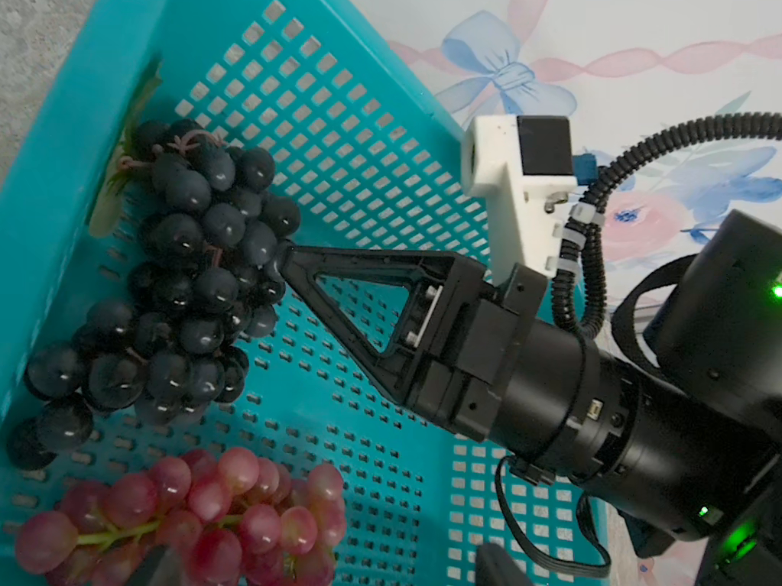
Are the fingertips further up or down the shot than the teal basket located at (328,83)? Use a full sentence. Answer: The fingertips are further down in the shot.
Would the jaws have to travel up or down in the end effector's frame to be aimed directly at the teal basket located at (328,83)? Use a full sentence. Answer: For pointing at the teal basket located at (328,83), the required vertical shift in the gripper's own frame is up.
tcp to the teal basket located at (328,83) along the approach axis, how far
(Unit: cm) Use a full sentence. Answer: The approach-axis offset between the TCP and the teal basket located at (328,83) is 19.0 cm.
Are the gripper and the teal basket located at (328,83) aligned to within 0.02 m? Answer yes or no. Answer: no
